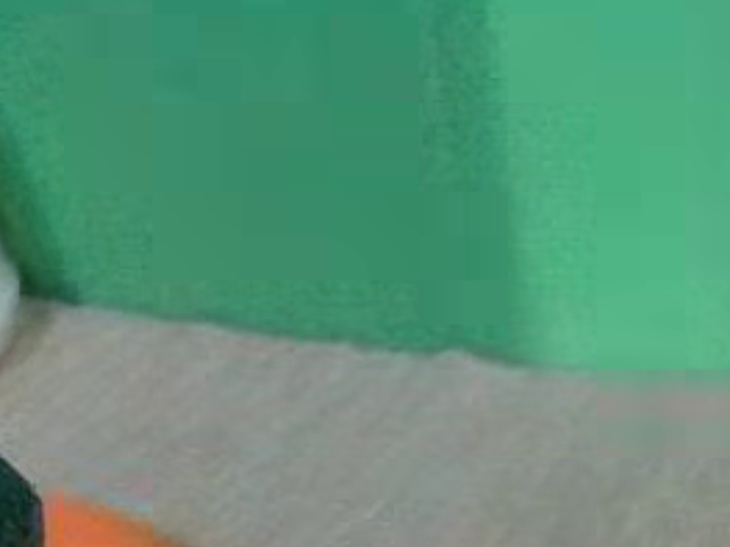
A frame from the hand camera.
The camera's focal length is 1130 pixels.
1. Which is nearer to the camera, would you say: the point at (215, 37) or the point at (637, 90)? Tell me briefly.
Should be the point at (637, 90).
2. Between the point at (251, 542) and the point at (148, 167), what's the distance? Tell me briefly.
Roughly 5.4 inches.
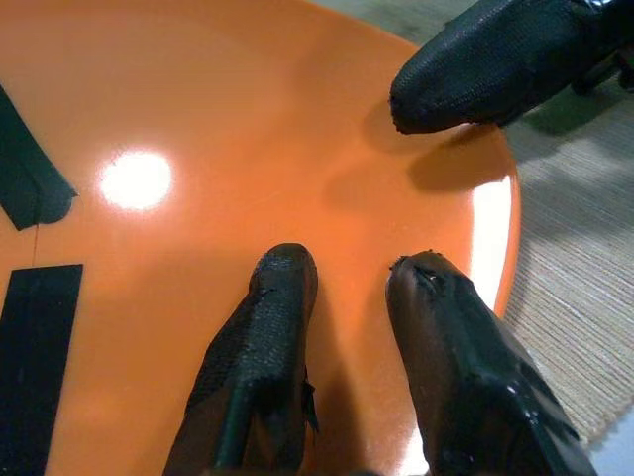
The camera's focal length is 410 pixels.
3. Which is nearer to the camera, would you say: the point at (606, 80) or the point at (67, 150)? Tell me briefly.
Should be the point at (67, 150).
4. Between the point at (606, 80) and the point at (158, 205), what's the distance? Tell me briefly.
Roughly 7.0 inches.
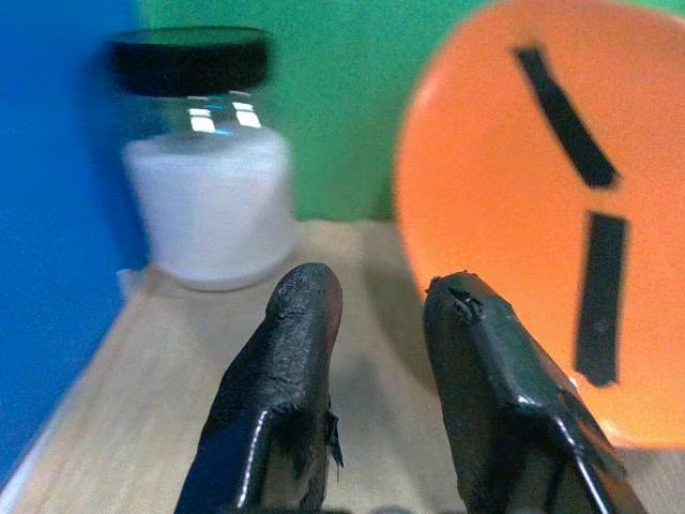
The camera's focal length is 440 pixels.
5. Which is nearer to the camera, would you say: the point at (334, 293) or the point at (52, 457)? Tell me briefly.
Should be the point at (334, 293).
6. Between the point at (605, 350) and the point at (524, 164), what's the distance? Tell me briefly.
Roughly 4.2 inches.
